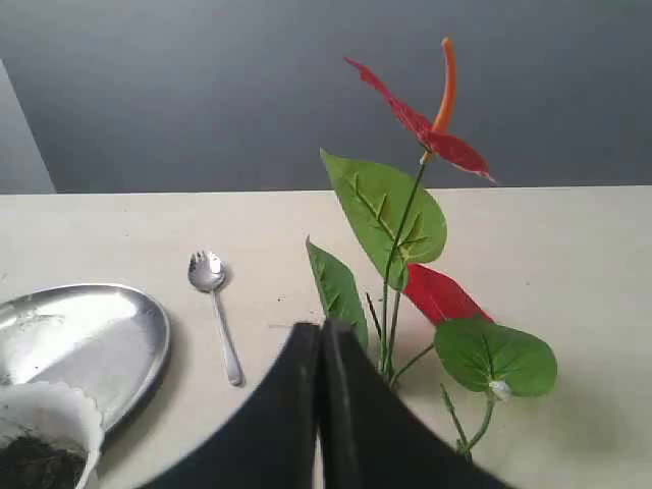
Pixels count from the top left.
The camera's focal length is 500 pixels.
In a mirror-image copy of this picture, where would the spoon at (216,312) be relative to the flower at (408,235): left or right?
Right.

First claim: the spoon at (216,312) is nearer the camera than the flower at (408,235). Second claim: the flower at (408,235) is nearer the camera than the spoon at (216,312). Which is true, the first claim or the second claim?
The second claim.

Which side of the spoon at (216,312) would I tap, left or right as seen in the image, to move it farther from the flower at (408,235)?
Right.

Would the spoon at (216,312) need a longer hook than the flower at (408,235) to pull it in to the camera?
Yes.

